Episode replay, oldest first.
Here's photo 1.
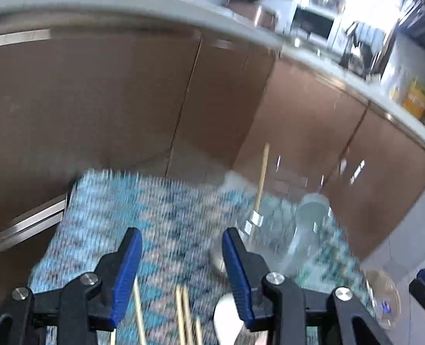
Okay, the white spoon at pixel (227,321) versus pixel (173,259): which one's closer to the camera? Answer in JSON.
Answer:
{"result": "white spoon at pixel (227,321)"}
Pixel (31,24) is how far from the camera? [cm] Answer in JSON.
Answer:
{"result_cm": 17.2}
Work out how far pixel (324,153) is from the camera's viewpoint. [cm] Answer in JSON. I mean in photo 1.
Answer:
{"result_cm": 98.8}
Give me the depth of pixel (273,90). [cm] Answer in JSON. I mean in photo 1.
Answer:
{"result_cm": 100.7}
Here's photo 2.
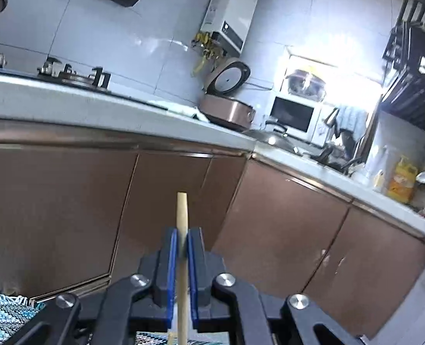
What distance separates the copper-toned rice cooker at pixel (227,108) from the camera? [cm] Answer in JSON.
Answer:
{"result_cm": 128.6}
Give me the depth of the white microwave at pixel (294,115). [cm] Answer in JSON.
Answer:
{"result_cm": 135.3}
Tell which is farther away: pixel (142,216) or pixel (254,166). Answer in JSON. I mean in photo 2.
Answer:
{"result": "pixel (254,166)"}
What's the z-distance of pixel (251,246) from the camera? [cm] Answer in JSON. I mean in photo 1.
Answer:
{"result_cm": 28.5}
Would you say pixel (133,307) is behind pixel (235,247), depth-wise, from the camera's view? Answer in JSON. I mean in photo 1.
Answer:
{"result": true}
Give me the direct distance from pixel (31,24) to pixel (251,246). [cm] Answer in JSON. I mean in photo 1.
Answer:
{"result_cm": 38.2}
